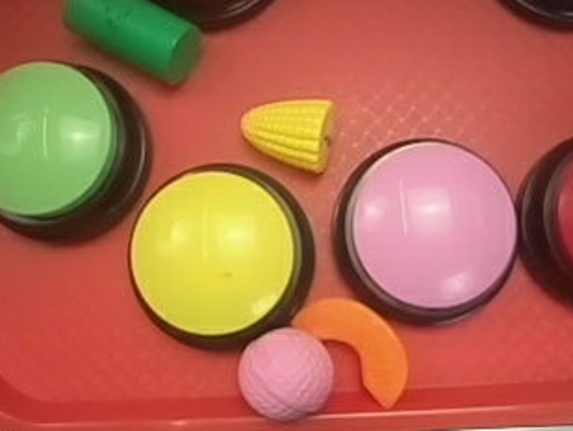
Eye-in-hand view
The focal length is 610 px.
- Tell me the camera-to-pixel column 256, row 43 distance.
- About 31.4 centimetres.
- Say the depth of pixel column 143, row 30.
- About 29.4 centimetres.
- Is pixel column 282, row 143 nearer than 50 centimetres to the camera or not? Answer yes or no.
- Yes.
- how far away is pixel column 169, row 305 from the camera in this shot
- About 26.5 centimetres.
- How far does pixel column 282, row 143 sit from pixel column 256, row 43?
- About 6.3 centimetres.
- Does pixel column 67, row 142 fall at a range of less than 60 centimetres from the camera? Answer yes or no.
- Yes.
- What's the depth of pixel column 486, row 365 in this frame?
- About 27.8 centimetres.
